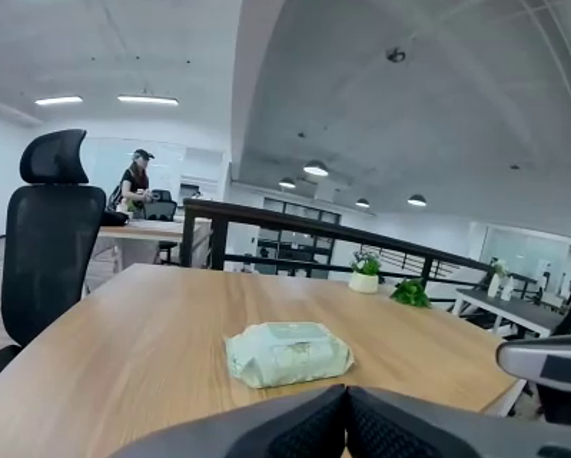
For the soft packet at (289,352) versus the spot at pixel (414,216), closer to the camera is the soft packet at (289,352).
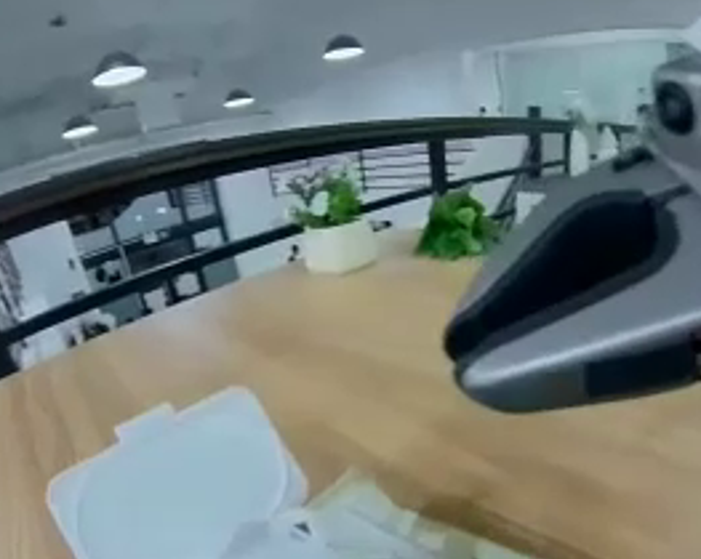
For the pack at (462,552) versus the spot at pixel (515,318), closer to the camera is the pack at (462,552).
